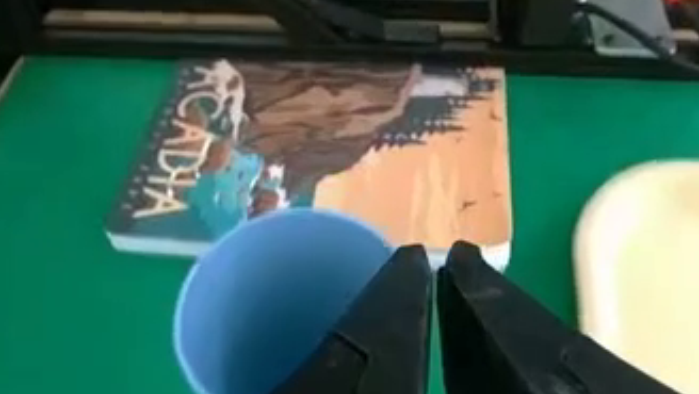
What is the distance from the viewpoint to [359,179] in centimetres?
38.5

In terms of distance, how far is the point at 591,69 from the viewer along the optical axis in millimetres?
430

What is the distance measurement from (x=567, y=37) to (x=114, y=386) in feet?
1.07

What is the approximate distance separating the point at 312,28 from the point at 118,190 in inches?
6.14

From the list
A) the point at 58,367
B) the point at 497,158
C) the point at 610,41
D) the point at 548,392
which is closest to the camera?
the point at 548,392

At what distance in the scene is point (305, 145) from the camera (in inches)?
15.97

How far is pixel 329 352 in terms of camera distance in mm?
71

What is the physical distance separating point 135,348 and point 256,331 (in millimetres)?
105

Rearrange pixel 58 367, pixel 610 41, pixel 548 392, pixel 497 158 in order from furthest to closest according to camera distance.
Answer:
pixel 610 41 > pixel 497 158 > pixel 58 367 > pixel 548 392

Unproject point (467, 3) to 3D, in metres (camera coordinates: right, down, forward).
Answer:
(0.082, -0.134, 0.469)

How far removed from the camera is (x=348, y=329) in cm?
7.7

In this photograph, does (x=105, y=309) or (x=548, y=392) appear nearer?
(x=548, y=392)

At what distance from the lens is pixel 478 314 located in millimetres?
80

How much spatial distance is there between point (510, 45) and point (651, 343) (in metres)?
0.20

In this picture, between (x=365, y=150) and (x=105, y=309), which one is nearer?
(x=105, y=309)

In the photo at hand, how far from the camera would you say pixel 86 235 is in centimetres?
38.6

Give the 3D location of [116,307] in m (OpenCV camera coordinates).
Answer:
(-0.117, 0.056, 0.358)

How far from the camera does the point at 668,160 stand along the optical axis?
389 millimetres

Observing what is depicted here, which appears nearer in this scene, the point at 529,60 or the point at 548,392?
the point at 548,392

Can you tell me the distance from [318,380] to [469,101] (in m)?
0.37

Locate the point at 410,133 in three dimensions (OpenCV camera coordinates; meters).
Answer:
(0.036, -0.038, 0.405)

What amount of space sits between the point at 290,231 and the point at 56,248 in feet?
0.61

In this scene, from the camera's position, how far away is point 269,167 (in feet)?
1.30
